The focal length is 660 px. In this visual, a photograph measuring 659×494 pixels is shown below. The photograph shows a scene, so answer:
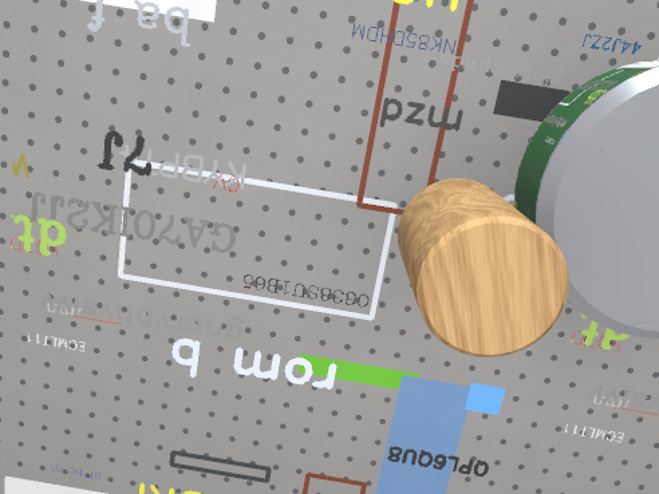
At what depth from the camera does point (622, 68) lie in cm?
21.5

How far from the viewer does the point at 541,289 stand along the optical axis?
0.587ft

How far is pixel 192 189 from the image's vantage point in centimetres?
23.7

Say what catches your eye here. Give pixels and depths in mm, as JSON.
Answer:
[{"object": "cylinder", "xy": [480, 269], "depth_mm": 178}]

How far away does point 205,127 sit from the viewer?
0.760 ft

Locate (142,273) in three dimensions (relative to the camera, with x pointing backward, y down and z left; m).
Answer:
(-0.246, 0.010, 0.070)

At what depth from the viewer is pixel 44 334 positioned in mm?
253

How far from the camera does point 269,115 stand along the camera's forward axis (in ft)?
0.76

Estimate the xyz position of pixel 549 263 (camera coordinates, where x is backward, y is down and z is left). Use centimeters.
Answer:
(-17.7, 0.4, -5.7)

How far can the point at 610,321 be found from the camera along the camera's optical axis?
0.21 metres

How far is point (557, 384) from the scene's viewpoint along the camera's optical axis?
25.5cm
